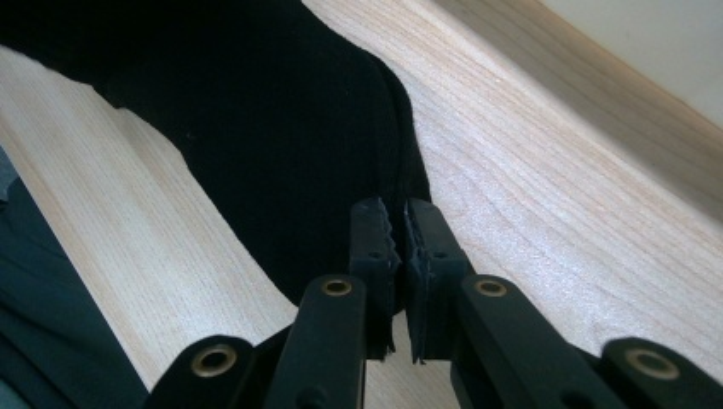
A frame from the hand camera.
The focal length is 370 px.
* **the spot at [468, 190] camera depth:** 130 millimetres
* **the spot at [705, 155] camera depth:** 116 millimetres
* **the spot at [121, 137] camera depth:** 169 millimetres
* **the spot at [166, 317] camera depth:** 145 millimetres
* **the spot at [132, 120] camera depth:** 169 millimetres
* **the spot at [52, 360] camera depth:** 225 millimetres
